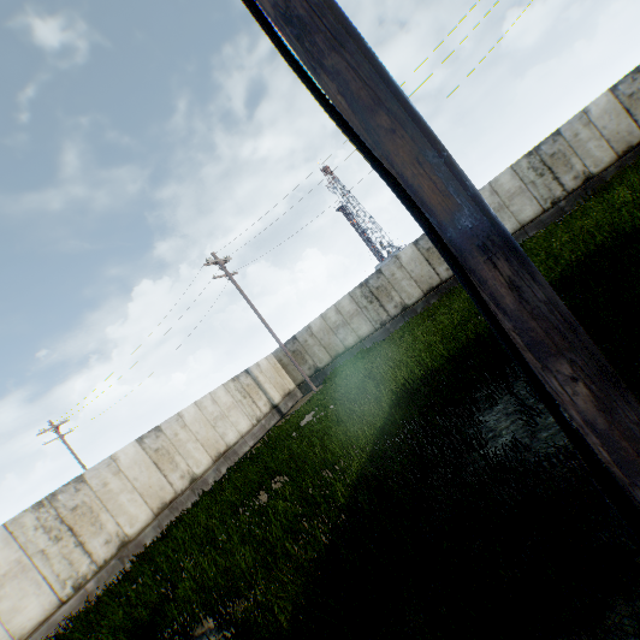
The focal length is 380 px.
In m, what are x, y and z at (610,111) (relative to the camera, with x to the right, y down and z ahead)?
(13.44, -9.61, 17.44)

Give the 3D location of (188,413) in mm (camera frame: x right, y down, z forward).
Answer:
(-6326, 4541, 18761)

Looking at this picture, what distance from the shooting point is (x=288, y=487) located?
852 cm

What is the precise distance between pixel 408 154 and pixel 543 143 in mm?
21912

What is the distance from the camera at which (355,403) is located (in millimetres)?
12417

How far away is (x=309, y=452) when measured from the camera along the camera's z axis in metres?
10.3

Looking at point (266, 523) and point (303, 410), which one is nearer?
point (266, 523)

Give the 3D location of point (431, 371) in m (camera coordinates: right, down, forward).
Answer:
(2.76, 1.28, 9.38)

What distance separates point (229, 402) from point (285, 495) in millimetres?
13686

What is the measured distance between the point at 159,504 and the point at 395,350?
1104 cm

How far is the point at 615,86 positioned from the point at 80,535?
2802 centimetres

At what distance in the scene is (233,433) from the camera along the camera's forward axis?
20101 millimetres

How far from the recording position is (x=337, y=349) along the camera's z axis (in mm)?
25005

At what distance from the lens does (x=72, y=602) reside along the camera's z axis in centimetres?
1162

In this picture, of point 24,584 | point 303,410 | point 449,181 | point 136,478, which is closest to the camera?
point 449,181

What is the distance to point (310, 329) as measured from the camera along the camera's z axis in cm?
2536

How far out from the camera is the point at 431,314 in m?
19.2

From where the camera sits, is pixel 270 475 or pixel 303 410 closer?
pixel 270 475

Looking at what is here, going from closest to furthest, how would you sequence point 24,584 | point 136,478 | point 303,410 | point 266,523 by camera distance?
point 266,523, point 24,584, point 136,478, point 303,410

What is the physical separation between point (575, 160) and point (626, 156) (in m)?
2.05

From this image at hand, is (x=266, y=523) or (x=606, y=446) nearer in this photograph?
(x=606, y=446)

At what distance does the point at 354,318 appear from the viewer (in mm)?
24125

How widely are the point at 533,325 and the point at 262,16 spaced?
1488 mm
